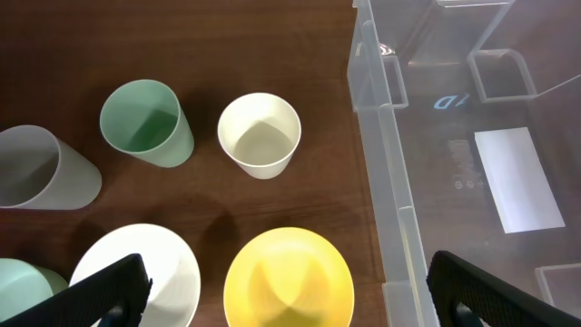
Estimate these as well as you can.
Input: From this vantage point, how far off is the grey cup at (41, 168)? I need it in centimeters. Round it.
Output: 31 centimeters
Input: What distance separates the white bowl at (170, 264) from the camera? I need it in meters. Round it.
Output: 0.31 meters
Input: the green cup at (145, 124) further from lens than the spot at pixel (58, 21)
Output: No
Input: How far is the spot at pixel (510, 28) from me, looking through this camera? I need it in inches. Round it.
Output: 14 inches
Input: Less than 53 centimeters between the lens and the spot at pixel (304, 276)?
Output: Yes
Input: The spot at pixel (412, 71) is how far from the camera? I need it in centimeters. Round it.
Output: 40 centimeters
